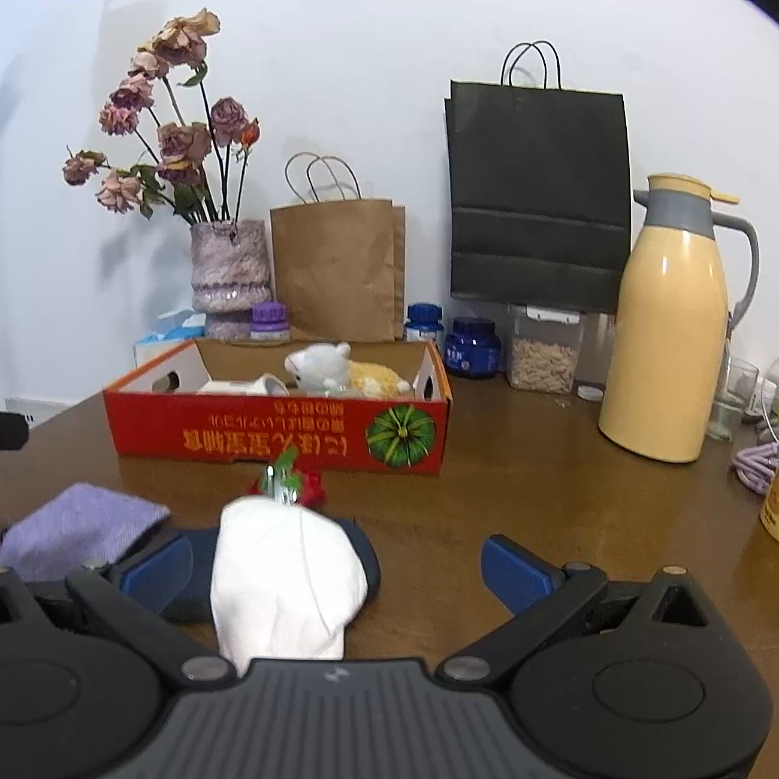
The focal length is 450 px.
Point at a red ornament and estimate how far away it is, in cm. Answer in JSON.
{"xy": [286, 479], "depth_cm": 30.7}
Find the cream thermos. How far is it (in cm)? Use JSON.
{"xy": [666, 335], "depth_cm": 35.8}
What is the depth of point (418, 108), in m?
0.566
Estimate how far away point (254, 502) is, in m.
0.259
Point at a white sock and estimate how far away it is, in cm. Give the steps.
Location: (283, 575)
Edge pixels: (210, 590), (363, 567)
Size in pixels = sqrt((363 - 210)^2 + (590 - 567)^2) = 155 px
True size ≈ 8.0 cm
Distance from the camera = focal length * true size / size in pixels = 450 * 8.0 / 155 = 23.2 cm
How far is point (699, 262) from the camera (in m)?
0.319
